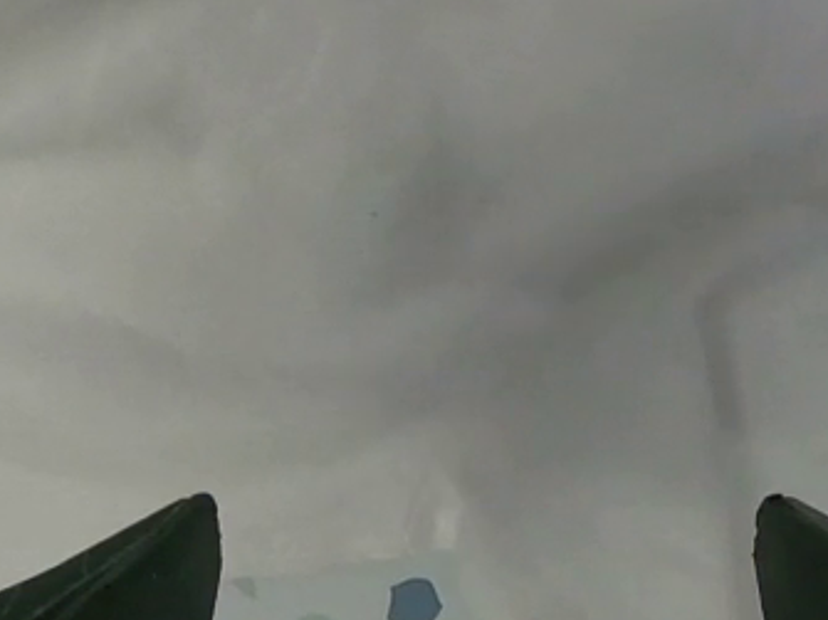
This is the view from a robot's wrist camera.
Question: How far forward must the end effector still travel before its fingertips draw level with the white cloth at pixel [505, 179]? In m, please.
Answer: 0.056 m.

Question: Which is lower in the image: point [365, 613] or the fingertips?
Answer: Point [365, 613].

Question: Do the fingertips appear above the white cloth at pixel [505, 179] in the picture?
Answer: No.

